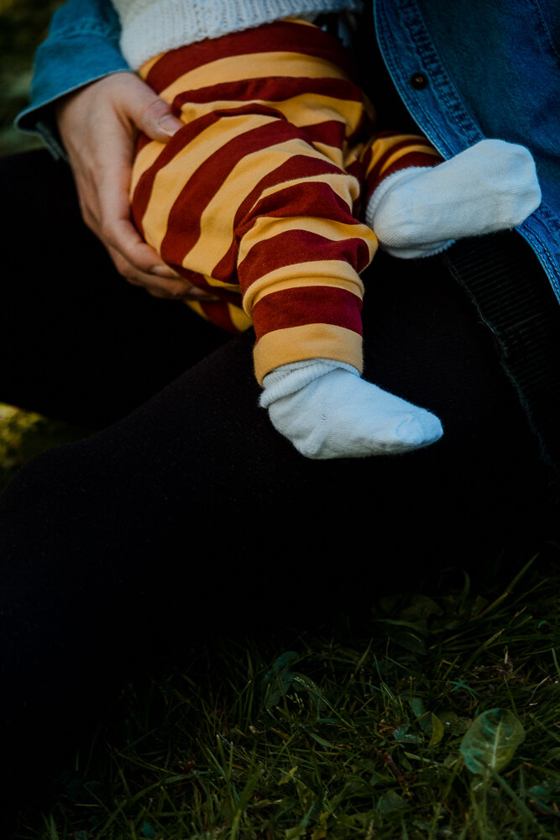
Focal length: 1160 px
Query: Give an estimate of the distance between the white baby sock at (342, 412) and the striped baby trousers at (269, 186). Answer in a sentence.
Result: A straight line from the white baby sock at (342, 412) to the striped baby trousers at (269, 186) would be 15.4 cm long.
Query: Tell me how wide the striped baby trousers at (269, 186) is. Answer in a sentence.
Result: The estimated width of the striped baby trousers at (269, 186) is 19.8 cm.
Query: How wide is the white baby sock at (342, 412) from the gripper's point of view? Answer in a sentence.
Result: The real-world width of the white baby sock at (342, 412) is close to 5.2 cm.
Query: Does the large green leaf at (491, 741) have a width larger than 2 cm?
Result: Yes
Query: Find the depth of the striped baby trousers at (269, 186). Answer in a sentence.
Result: The striped baby trousers at (269, 186) is at a depth of 70.6 cm.
